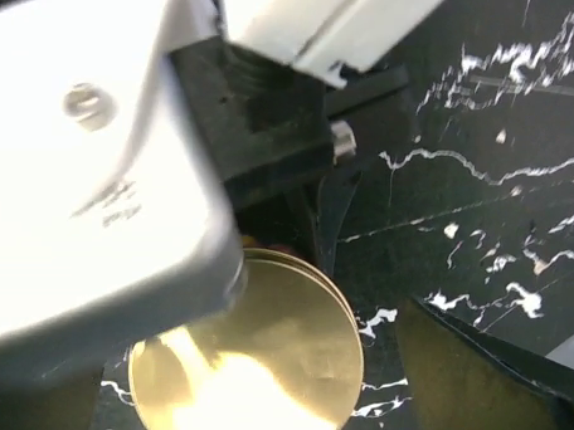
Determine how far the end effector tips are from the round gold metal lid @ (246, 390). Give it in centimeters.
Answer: Around 3.9 centimeters, I'd say.
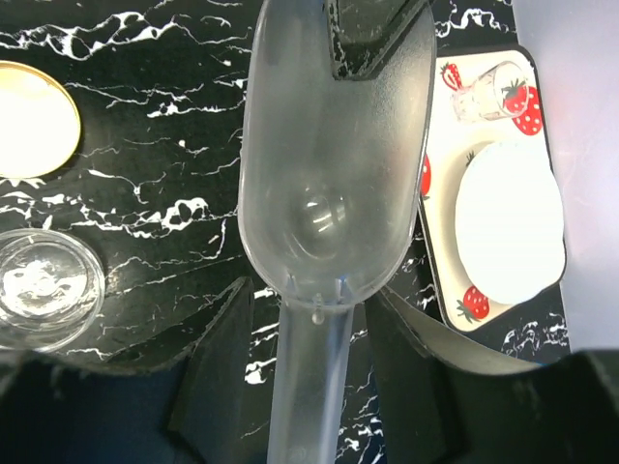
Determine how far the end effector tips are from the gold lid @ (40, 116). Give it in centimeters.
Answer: Around 27.8 centimeters, I'd say.
